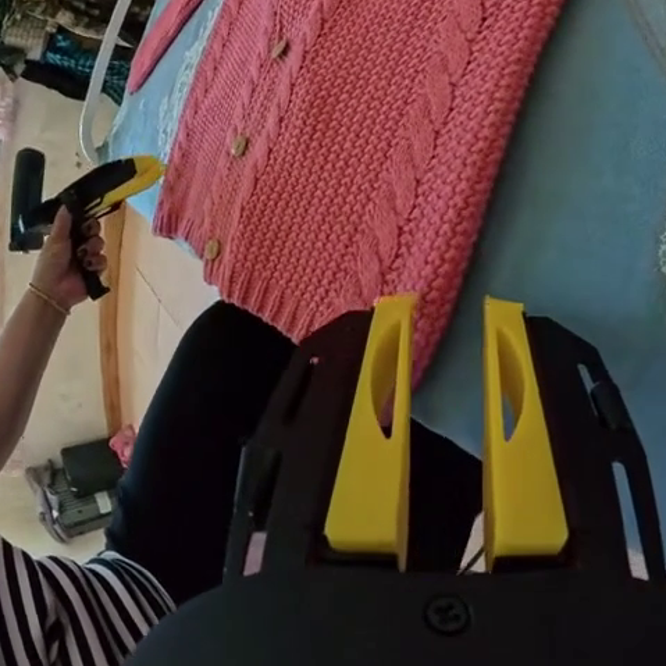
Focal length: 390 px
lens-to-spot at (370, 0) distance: 22.7 centimeters
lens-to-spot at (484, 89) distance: 17.0 centimeters
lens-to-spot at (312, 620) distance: 4.8 centimeters
